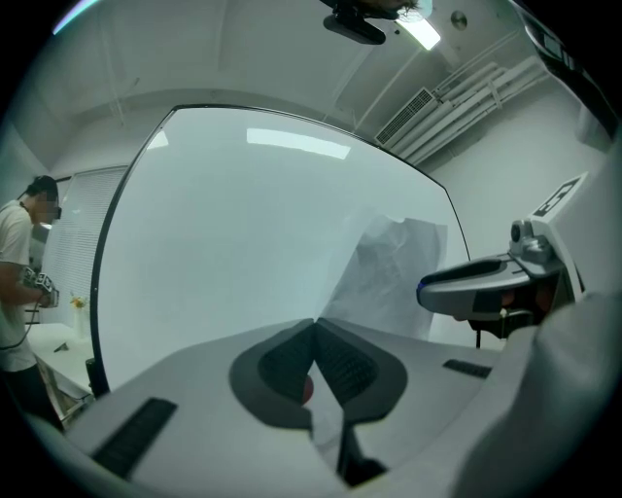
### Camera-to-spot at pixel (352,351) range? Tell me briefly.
Close to 0.065m.

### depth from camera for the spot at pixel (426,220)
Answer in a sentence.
It's about 0.396m away.

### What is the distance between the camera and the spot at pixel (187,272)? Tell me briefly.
Somewhere near 0.154m.

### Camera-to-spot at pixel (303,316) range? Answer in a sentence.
I'd estimate 0.189m.

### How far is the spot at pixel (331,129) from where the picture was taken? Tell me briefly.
Looks like 0.361m.

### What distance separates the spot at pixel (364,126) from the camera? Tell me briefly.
1.639m from the camera.

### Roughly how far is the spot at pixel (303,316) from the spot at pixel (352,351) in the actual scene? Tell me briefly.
Approximately 0.134m.

